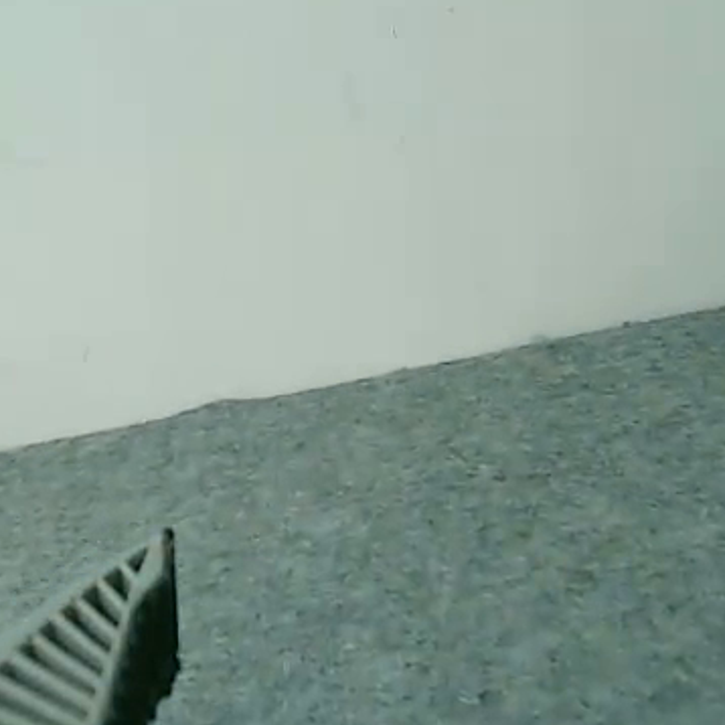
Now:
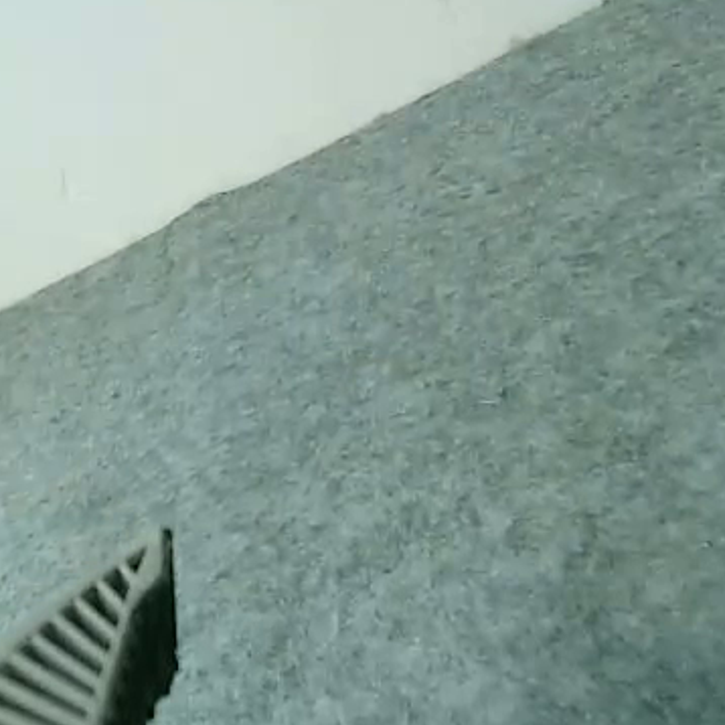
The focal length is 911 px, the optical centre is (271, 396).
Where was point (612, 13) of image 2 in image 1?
[630, 337]
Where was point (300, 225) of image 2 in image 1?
[305, 455]
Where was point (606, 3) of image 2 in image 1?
[626, 325]
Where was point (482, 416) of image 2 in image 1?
[459, 713]
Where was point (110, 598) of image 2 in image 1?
on the gripper
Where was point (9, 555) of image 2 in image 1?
out of view
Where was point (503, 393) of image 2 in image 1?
[482, 694]
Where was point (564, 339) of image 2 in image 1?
[550, 653]
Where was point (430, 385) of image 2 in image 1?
[410, 664]
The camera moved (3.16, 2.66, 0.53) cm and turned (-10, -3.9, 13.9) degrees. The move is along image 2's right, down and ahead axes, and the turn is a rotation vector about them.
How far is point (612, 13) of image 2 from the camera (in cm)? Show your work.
Same point in image 1: (630, 337)
Lens distortion: small
Without the rotation = (630, 337) rotated by (10, 3.9, -13.9) degrees = (671, 72)
Disparity in x = 671 − 612 = 59 px
Pixels from centre = 671 − 271 = 400 px
Depth = (focal length × move right − pixels from centre × move ahead) / disparity = (911 × 3.16 − 400 × 0.53) / 59 = (2878.76 − 212) / 59 = 2666.76 / 59 = 45.2 cm
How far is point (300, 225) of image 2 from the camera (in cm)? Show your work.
Same point in image 1: (305, 455)
Lens distortion: small
Without the rotation = (305, 455) rotated by (10, 3.9, -13.9) degrees = (361, 279)
Disparity in x = 361 − 300 = 61 px
Pixels from centre = 361 − 271 = 90 px
Depth = (focal length × move right − pixels from centre × move ahead) / disparity = (911 × 3.16 − 90 × 0.53) / 61 = (2878.76 − 47.7) / 61 = 2831.06 / 61 = 46.4 cm
